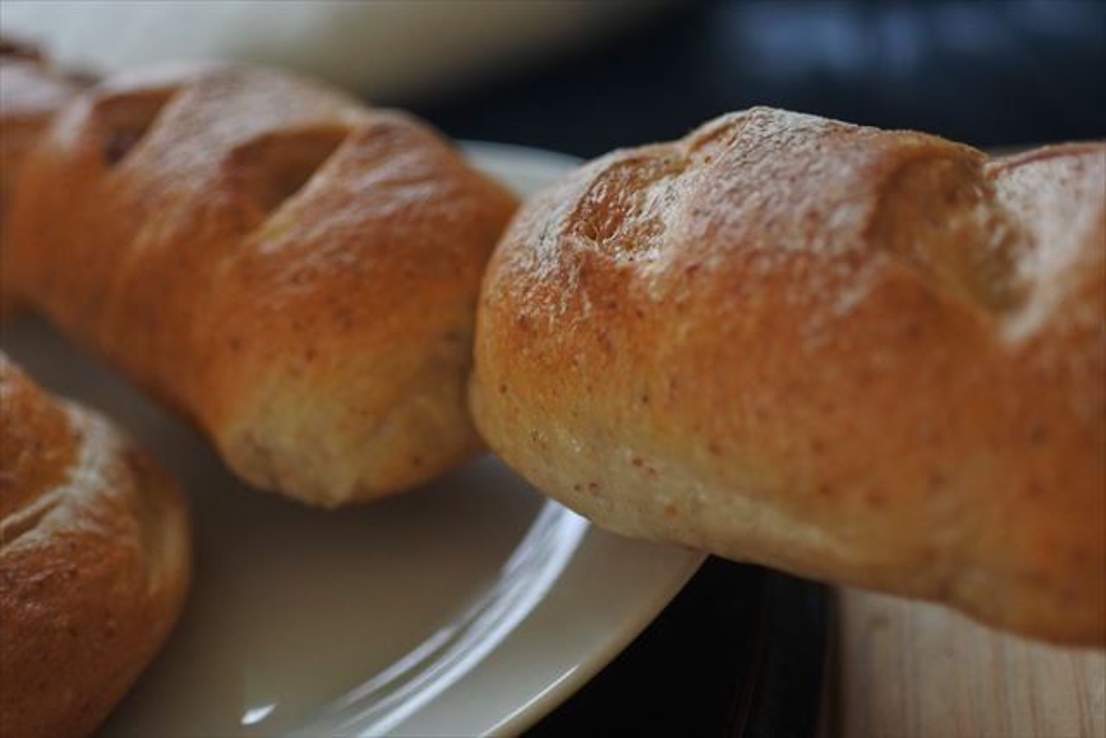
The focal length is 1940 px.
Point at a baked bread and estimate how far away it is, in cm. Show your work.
Pixel: (268, 270)
Endpoints: (50, 132), (479, 443)
Apparent span = √((479 - 50)² + (443 - 132)²) = 530 px
Real span ≈ 9.5 cm
Distance = focal length · real span / apparent span = 1940 · 9.5 / 530 = 34.8 cm
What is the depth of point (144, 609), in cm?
32.6
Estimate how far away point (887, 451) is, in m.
0.27
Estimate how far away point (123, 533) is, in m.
0.33
